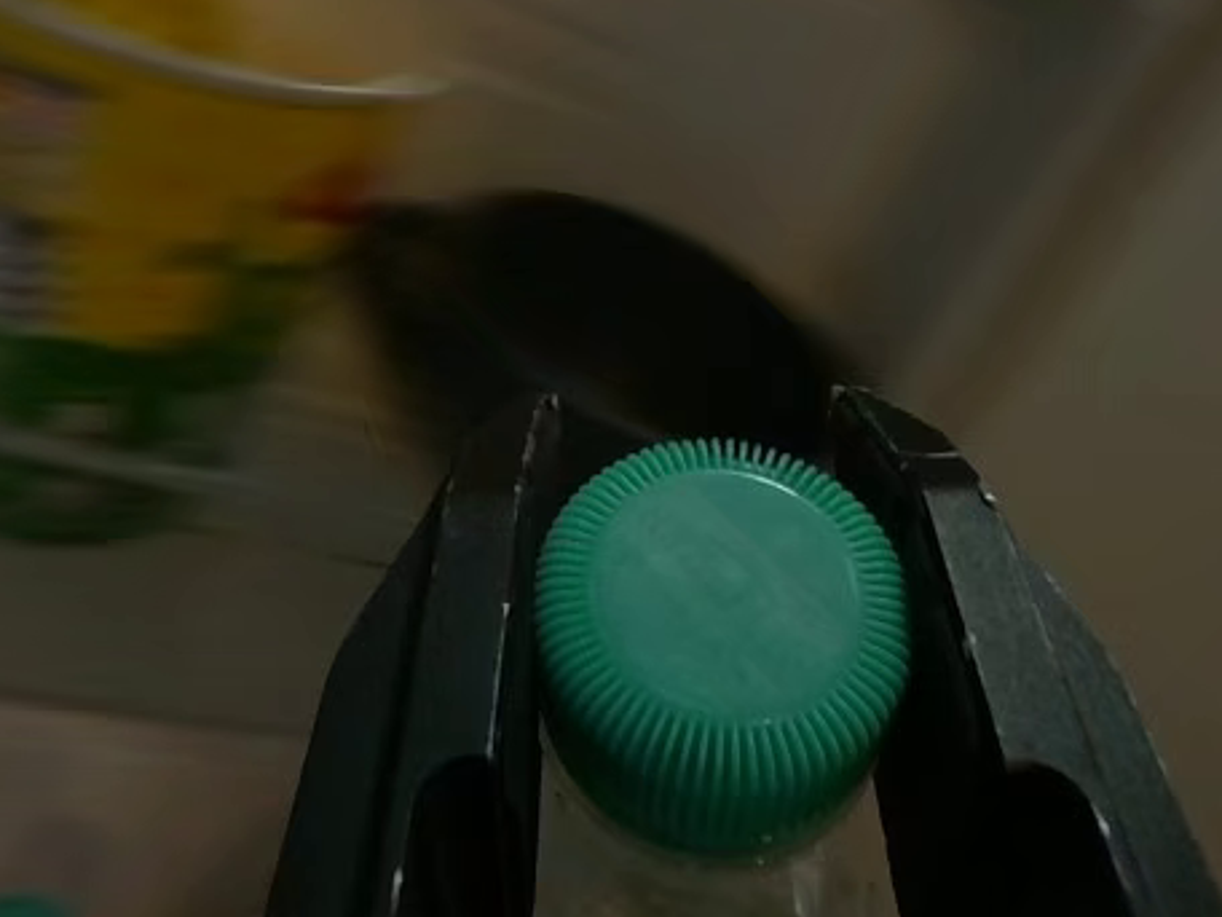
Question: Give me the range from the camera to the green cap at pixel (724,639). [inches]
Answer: Approximately 2.9 inches.

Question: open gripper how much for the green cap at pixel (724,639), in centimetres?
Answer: Approximately 2.7 centimetres.

